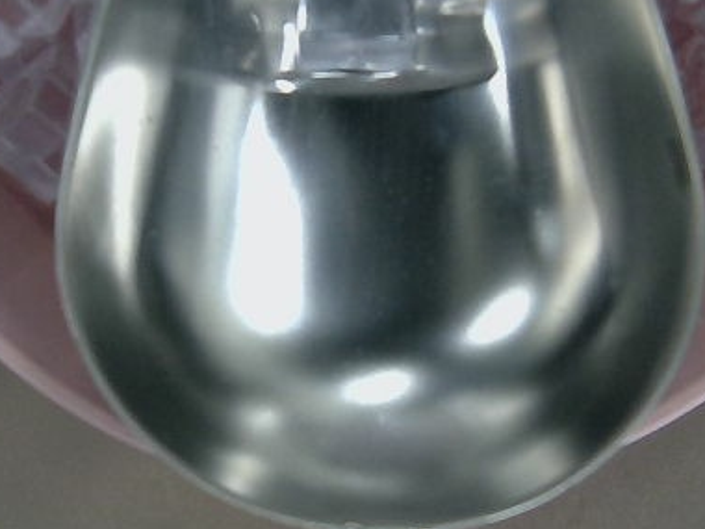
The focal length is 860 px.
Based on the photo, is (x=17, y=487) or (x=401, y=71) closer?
(x=401, y=71)

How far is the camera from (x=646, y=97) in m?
0.157

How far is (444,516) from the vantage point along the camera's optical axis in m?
0.119

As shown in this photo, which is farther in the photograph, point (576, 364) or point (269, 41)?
point (269, 41)

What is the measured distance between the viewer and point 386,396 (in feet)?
0.421

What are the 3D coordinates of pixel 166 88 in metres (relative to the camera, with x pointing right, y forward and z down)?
(-0.031, 0.144, -0.029)

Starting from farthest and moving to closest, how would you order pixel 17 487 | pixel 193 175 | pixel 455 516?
pixel 17 487, pixel 193 175, pixel 455 516

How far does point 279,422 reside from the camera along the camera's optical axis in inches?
4.99

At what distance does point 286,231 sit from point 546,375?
0.046m

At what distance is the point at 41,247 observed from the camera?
0.177 meters

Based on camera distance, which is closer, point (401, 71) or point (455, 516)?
point (455, 516)

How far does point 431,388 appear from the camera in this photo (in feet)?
0.421

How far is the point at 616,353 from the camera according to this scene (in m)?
0.130

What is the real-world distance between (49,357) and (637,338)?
9.9 centimetres

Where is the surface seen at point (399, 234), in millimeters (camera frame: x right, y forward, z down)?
(8, 139, -5)

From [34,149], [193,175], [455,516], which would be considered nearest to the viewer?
[455,516]

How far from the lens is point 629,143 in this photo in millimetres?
149

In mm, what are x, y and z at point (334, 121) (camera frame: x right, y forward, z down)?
(-3, 148, -24)

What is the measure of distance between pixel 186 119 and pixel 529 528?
0.542 feet

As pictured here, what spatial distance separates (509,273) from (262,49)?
5.9cm

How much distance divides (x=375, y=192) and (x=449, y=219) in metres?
0.013

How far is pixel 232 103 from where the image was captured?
14.7 cm

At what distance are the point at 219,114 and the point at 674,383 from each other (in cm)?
9.1
